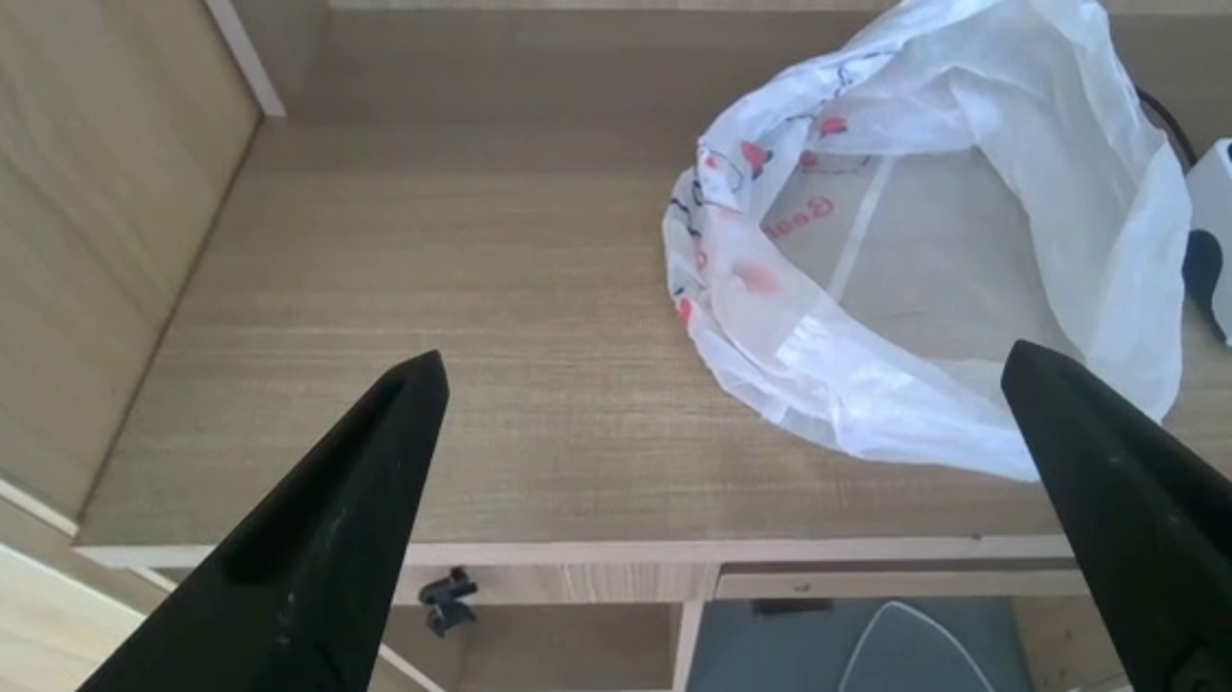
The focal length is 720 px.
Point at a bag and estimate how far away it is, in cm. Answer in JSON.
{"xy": [942, 236], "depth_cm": 45.0}
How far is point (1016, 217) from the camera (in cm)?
45.8
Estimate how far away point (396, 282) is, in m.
0.42
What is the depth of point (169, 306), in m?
0.40
